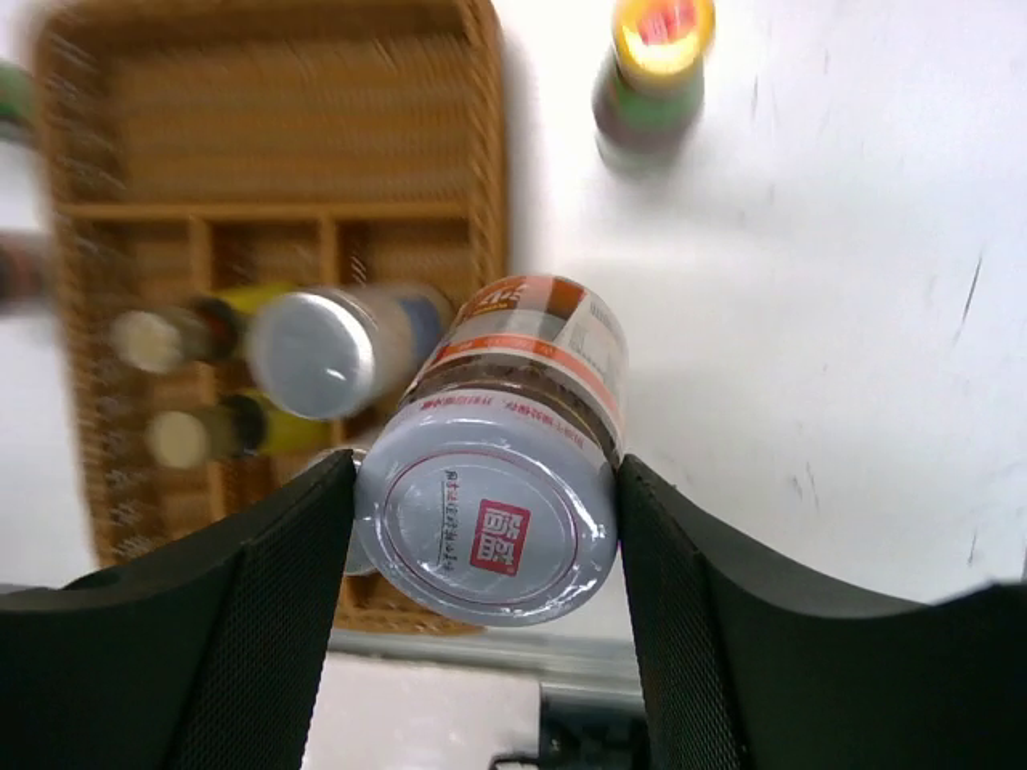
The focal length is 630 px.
Q1. How wide is the lid at column 308, row 344, so I know how far to open the claw in metres? Tell me briefly.
A1. It measures about 0.059 m.

Q2. Between the lid at column 308, row 344 and the wicker tray, which is further from where the shot was taken? Tell me briefly.
A2. The wicker tray is deeper.

